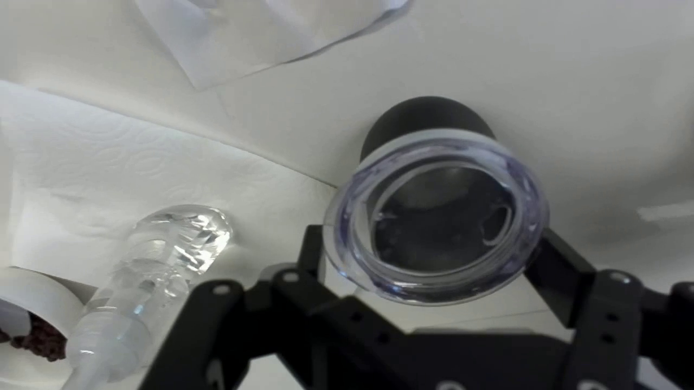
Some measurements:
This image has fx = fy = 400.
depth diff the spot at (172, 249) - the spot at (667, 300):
18.6 centimetres
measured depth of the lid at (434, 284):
16.4 centimetres
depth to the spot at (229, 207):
32.7 centimetres
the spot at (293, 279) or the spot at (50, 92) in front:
The spot at (293, 279)
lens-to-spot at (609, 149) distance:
30.2 centimetres
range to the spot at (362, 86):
27.7 centimetres
